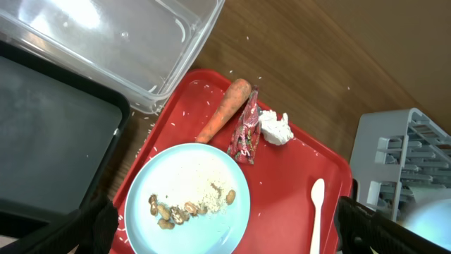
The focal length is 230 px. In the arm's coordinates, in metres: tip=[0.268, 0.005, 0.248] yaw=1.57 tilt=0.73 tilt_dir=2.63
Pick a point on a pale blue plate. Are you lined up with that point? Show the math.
Pale blue plate: at (210, 233)
Going straight down, the gripper lands at: (153, 177)
Gap right in the picture ~ 0.089 m
Gap up in the picture ~ -0.086 m
Picture right, in the arm's axes = (cos(yaw), sin(yaw)) = (cos(1.57), sin(1.57)) = (0.001, 1.000)
Picture up, in the arm's axes = (-sin(yaw), cos(yaw)) = (-1.000, 0.001)
Move = gap right * picture right + gap up * picture up = 0.089 * (0.001, 1.000) + (-0.086) * (-1.000, 0.001) = (0.086, 0.089) m
Target = tip + move = (0.268, 0.005) + (0.086, 0.089) = (0.354, 0.094) m
Length of the move = sqrt(0.086**2 + 0.089**2) = 0.124 m
Lined up (within 0.02 m)? 0.124 >= 0.02, so no
